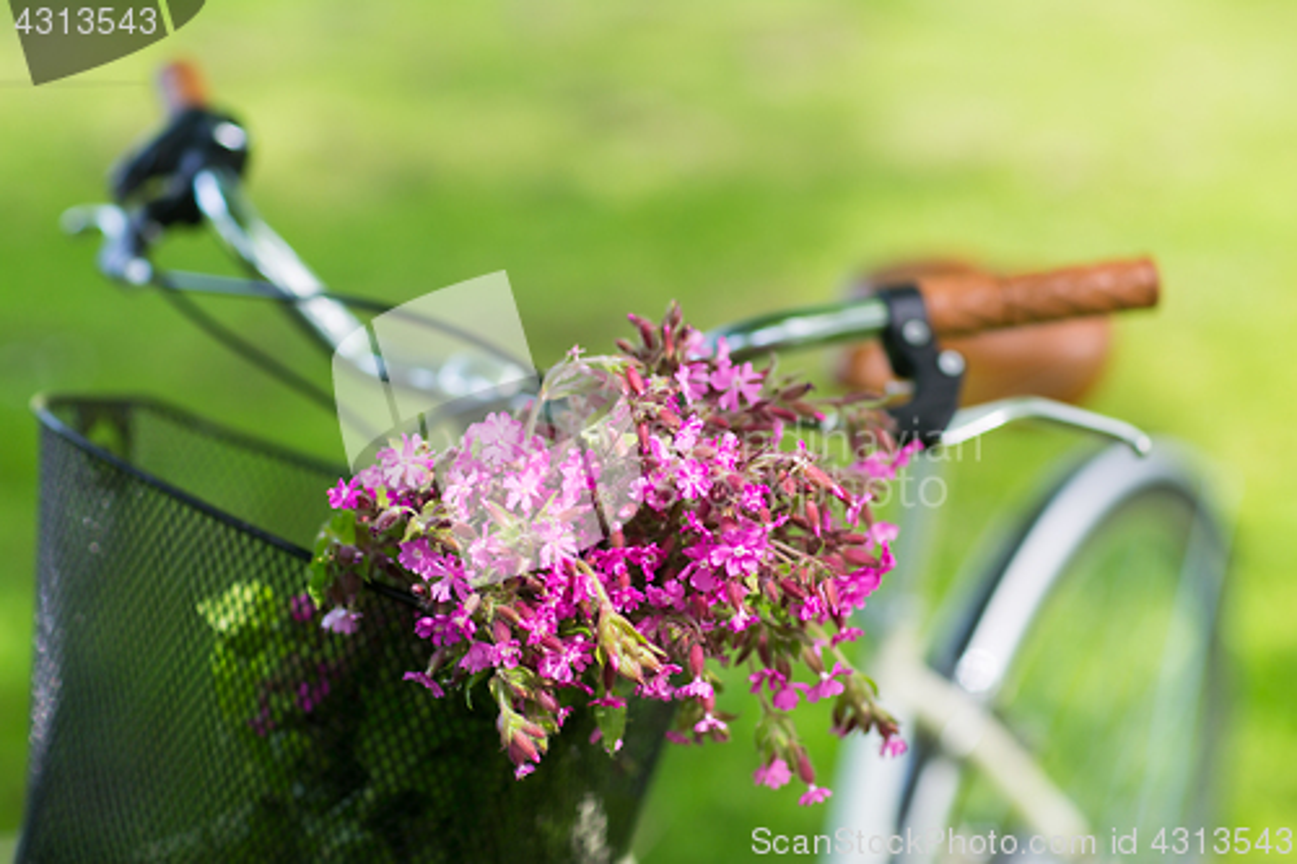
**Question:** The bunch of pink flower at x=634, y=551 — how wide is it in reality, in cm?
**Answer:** 20.2 cm

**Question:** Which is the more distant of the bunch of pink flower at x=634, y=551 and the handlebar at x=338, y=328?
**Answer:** the handlebar

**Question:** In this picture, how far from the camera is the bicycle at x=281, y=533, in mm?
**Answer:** 875 mm

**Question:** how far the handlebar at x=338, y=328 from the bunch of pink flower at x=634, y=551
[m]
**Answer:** 0.372 m

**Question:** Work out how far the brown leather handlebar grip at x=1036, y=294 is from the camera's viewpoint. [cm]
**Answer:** 90.8 cm

